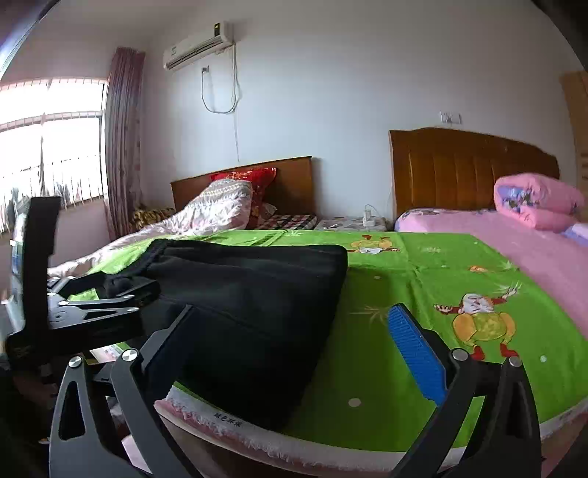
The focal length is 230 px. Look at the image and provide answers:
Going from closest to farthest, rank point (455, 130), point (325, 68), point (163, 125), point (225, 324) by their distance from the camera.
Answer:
point (225, 324) < point (455, 130) < point (325, 68) < point (163, 125)

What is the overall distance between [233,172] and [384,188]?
1227 mm

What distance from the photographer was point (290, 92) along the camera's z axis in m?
1.56

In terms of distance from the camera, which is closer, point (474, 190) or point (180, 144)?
point (474, 190)

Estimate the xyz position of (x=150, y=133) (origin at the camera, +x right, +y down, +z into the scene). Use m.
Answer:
(-1.688, -1.271, 2.010)

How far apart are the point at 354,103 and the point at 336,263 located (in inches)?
64.52

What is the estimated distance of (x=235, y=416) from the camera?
140 millimetres

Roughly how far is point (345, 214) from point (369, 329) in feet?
5.21

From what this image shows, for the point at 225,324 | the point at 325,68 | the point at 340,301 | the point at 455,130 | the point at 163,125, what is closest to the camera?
the point at 225,324

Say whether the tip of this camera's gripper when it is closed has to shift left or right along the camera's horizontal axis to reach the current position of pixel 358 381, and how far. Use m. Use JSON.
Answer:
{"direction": "right", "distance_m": 0.056}

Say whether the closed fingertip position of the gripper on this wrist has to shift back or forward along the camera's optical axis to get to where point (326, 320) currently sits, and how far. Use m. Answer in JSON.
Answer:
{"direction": "forward", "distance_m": 0.089}

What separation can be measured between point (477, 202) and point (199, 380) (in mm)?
1822

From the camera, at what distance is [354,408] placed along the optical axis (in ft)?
0.48

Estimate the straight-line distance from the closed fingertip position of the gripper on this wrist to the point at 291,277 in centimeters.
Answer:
13.5

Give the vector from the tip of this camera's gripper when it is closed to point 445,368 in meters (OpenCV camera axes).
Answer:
(0.051, 0.008, -0.071)

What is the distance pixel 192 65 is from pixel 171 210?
1612 mm

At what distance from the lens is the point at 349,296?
12.34 inches

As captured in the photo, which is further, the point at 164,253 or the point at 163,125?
the point at 163,125

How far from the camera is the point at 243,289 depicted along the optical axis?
0.23 meters

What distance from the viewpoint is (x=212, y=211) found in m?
1.47

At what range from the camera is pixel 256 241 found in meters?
0.62

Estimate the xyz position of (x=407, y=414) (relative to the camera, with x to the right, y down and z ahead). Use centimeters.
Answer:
(8.9, 13.7, 12.7)

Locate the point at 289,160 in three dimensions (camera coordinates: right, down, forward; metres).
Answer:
(-0.054, -0.659, 1.720)

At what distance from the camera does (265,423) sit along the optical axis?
4.86 inches

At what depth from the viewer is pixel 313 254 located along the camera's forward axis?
33.3 cm

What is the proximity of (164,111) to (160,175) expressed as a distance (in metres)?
0.74

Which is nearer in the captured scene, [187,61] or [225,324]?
[225,324]
